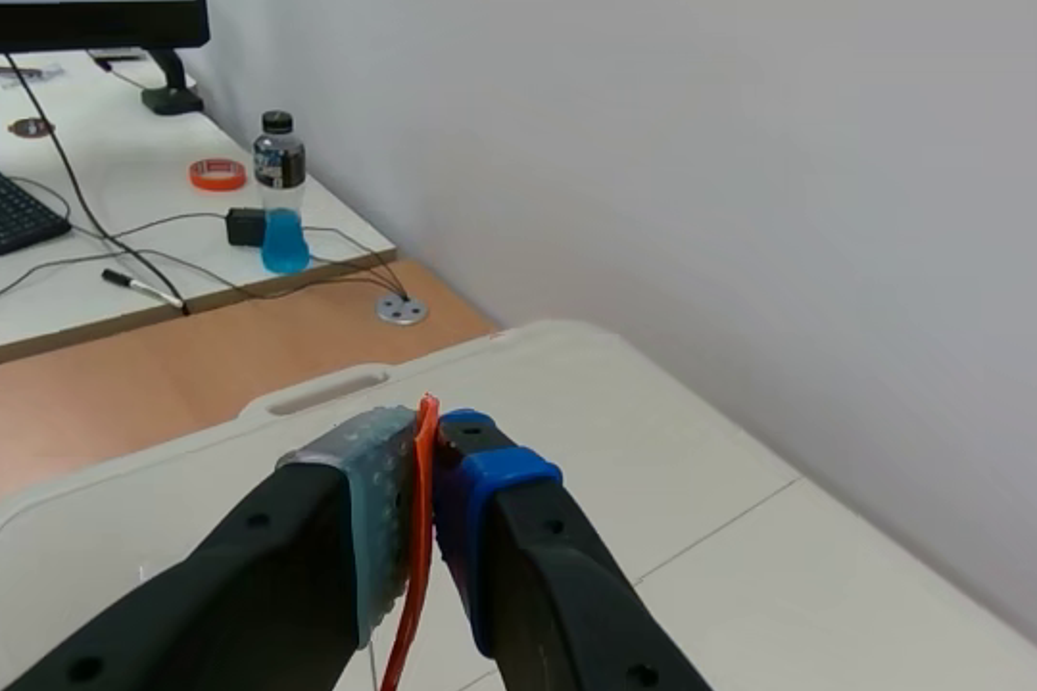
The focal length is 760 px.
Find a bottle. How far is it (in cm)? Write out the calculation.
Position in the image: (279, 148)
Edges: (277, 111), (285, 272)
Apparent span = √((285 - 277)² + (272 - 111)²) = 161 px
Actual span ≈ 22.3 cm
Depth = focal length × actual span / apparent span = 760 × 22.3 / 161 = 105.3 cm
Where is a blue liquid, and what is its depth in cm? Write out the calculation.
Position in the image: (287, 254)
Edges: (286, 210), (286, 273)
Apparent span = 273 - 210 = 63 px
Actual span ≈ 9.0 cm
Depth = focal length × actual span / apparent span = 760 × 9.0 / 63 = 108.6 cm
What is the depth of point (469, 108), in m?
0.953
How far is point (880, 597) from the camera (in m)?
0.521
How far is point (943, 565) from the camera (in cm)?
66.2
